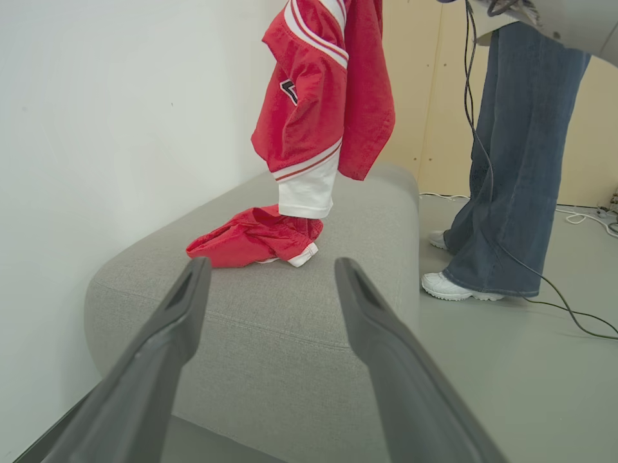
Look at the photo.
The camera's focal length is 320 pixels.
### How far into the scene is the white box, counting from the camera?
I can't spot any white box.

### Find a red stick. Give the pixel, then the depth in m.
I don't see the red stick anywhere in the frame.

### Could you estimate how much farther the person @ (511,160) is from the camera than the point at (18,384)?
The person @ (511,160) sits 0.398 meters further back.

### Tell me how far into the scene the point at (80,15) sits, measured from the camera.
0.443 meters from the camera.

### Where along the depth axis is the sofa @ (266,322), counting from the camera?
Close to 0.408 meters.

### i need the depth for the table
I can't spot any table.

